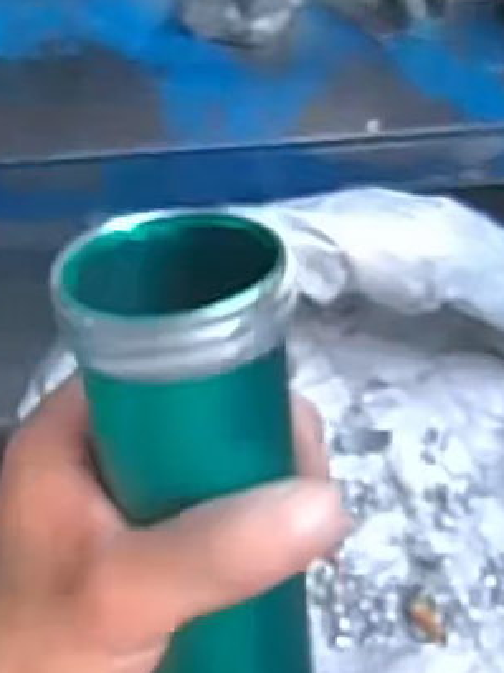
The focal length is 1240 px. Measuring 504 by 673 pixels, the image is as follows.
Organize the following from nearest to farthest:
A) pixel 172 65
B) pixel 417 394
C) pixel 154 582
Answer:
pixel 154 582 → pixel 172 65 → pixel 417 394

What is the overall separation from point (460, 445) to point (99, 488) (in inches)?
18.39

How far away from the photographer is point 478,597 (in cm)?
71.3

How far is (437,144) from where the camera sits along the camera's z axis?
62.8cm

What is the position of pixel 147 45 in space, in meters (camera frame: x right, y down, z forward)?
(-0.051, -0.142, 0.611)

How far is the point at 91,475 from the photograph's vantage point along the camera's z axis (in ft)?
1.040

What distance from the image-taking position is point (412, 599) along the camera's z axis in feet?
2.316

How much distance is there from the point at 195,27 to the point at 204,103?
0.044m

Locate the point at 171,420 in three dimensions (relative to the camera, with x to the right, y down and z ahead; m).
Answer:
(-0.020, 0.021, 0.304)

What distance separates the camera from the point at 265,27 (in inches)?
24.53

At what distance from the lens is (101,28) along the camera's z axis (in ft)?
2.058

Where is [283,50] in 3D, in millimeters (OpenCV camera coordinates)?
(16, -143, 628)

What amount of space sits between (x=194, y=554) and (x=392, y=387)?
0.468m

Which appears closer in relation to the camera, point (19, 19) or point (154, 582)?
point (154, 582)

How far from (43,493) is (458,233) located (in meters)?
0.348

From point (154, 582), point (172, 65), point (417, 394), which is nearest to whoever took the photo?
point (154, 582)

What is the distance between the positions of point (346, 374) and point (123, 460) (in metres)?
0.452

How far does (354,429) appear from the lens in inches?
29.06

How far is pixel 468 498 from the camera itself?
739 millimetres

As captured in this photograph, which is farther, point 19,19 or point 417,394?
point 417,394

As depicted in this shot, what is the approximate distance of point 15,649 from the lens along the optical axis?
0.992 feet

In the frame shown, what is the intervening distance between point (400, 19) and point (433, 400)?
23.4 cm
